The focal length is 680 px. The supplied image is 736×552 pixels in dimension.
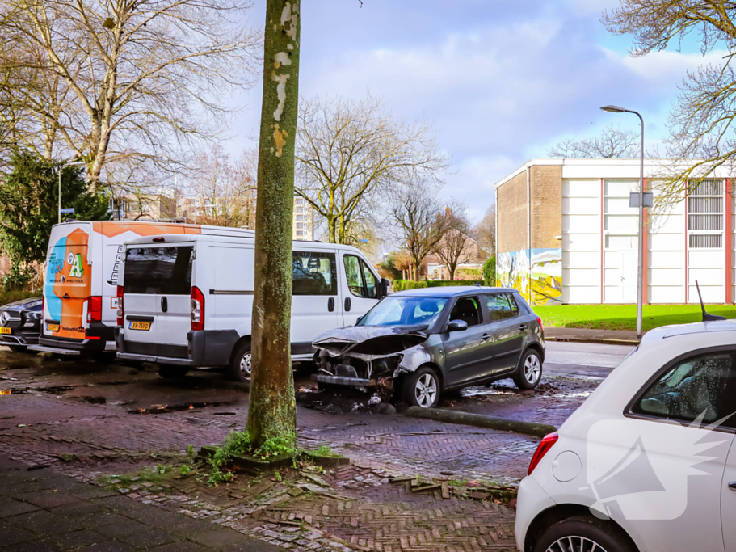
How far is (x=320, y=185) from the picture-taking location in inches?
1358

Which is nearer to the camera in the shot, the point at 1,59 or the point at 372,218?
the point at 1,59

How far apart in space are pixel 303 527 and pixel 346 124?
3097 centimetres

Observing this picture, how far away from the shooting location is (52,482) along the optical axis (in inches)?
207

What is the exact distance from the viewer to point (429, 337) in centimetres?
889

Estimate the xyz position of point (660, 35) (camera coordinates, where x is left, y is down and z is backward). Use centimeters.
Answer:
(-847, -698, -1971)

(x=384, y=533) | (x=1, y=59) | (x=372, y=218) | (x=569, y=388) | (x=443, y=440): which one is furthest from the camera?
(x=372, y=218)

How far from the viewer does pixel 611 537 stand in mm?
2888

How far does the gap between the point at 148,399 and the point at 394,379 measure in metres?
3.51

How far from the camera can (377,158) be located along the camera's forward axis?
112 ft

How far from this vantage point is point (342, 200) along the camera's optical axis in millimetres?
34360

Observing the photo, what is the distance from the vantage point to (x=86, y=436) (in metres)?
6.90

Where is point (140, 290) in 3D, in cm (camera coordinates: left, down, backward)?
(366, 23, -1081)

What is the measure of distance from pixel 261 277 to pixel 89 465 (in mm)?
2234

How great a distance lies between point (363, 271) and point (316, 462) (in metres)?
7.09

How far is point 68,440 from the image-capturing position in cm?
672

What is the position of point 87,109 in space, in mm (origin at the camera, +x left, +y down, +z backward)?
(12877, -7644, -30887)

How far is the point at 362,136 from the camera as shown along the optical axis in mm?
33999

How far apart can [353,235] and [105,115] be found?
1338cm

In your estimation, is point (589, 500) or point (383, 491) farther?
point (383, 491)

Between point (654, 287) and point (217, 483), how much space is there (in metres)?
38.0

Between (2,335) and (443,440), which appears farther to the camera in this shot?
(2,335)

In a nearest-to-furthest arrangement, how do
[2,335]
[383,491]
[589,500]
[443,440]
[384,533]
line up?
1. [589,500]
2. [384,533]
3. [383,491]
4. [443,440]
5. [2,335]
